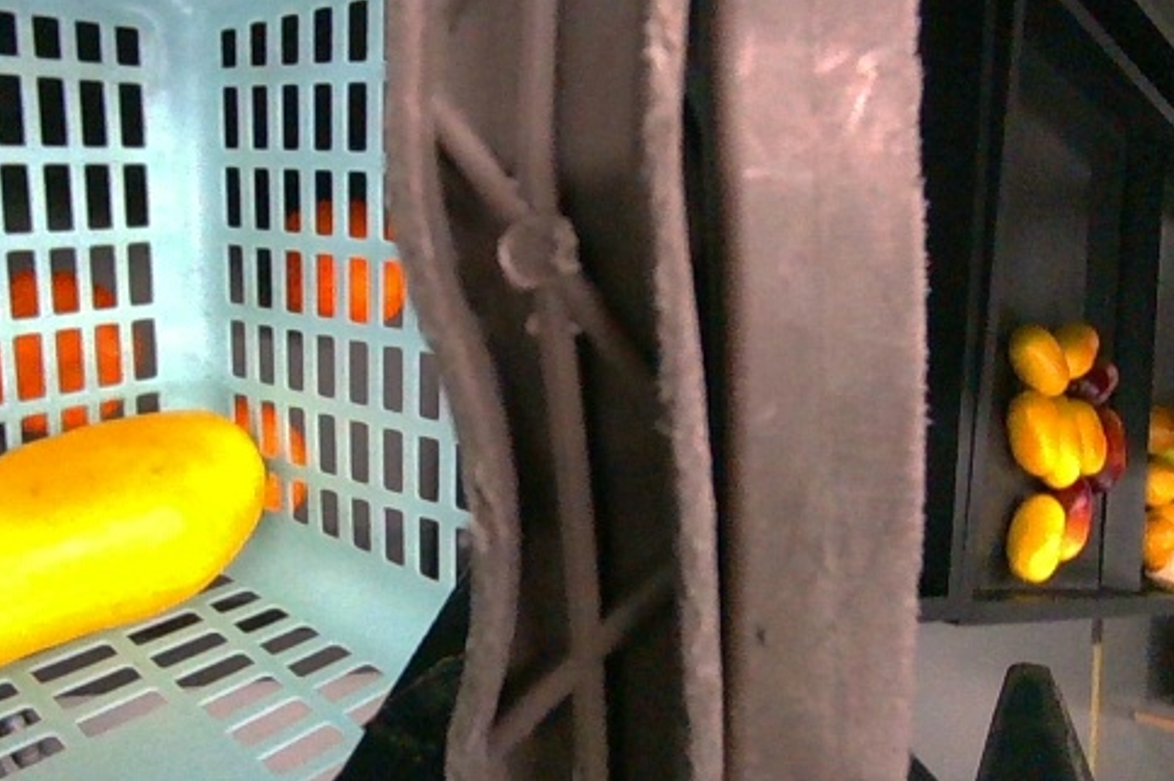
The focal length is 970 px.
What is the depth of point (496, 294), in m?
0.076
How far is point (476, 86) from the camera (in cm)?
7.5
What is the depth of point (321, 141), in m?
0.311
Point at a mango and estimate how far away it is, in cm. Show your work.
Position in the image: (76, 539)
Opposite edges: (42, 441), (105, 629)
Span in the image = √((105 − 42)² + (629 − 441)²) = 198 px
True span ≈ 6.0 cm
Distance from the camera = focal length × true span / span in the image = 970 × 6.0 / 198 = 29.4 cm
